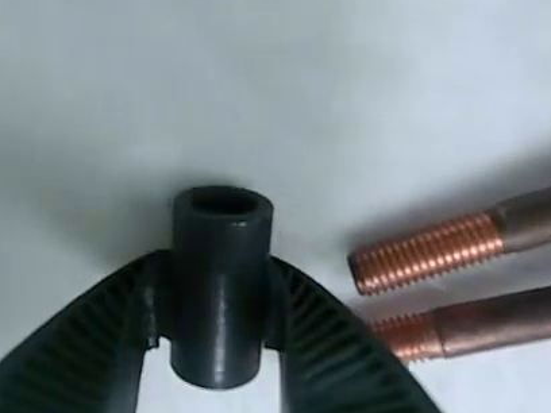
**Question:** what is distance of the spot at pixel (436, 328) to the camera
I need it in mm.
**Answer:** About 139 mm from the camera.

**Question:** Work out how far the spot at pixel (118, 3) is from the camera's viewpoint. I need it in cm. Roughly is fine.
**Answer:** It's about 11 cm away.

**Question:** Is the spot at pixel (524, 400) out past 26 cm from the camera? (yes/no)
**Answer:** no

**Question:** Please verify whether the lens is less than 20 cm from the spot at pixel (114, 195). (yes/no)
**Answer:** yes

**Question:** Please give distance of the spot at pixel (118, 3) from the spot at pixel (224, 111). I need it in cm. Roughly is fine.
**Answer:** Approximately 3 cm.

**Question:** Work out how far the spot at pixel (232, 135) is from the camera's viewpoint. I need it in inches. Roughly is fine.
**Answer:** 5 in from the camera.

